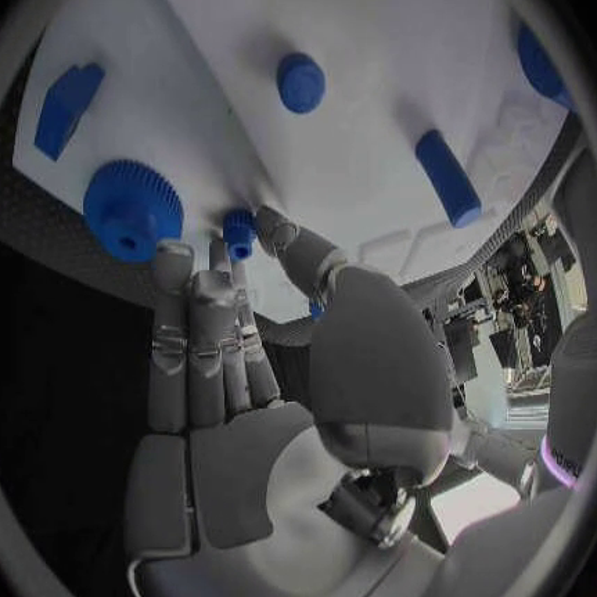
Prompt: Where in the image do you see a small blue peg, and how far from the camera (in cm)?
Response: (240, 229), 10.1 cm

